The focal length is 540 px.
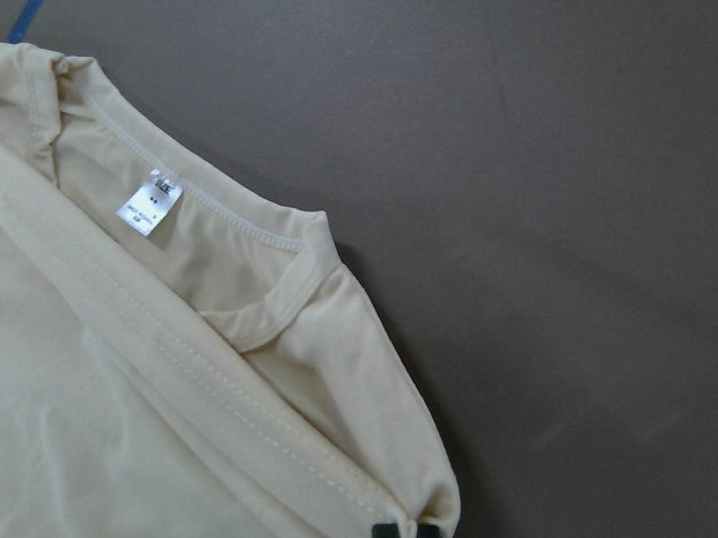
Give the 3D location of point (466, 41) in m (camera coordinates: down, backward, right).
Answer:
(-0.085, -0.199, 0.040)

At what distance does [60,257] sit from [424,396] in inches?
6.40

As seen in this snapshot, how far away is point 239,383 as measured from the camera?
19.1 centimetres

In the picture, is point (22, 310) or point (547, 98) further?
point (22, 310)

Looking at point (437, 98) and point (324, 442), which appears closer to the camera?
point (324, 442)

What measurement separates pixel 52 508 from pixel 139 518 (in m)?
0.04

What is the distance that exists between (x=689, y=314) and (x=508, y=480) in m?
0.08

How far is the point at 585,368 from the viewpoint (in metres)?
0.18

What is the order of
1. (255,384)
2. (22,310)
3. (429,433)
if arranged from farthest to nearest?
(22,310) > (255,384) > (429,433)

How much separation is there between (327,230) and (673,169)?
11.8 centimetres

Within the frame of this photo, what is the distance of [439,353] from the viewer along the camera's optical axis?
192 mm

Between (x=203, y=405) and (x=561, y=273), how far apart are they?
0.441ft

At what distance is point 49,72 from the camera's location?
24.7cm

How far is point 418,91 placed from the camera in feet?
0.67

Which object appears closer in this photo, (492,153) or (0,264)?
(492,153)

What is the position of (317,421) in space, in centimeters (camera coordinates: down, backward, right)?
(5.4, -19.1, -1.5)

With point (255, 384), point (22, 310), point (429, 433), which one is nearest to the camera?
point (429, 433)

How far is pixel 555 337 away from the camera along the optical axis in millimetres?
180

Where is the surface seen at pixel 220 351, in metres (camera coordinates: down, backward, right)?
(0.030, -0.197, -0.051)

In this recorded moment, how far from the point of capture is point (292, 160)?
0.22m

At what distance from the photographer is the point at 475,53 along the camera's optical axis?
0.20m

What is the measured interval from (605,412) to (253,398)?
0.386 ft

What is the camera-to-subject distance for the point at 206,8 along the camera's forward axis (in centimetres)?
23.8
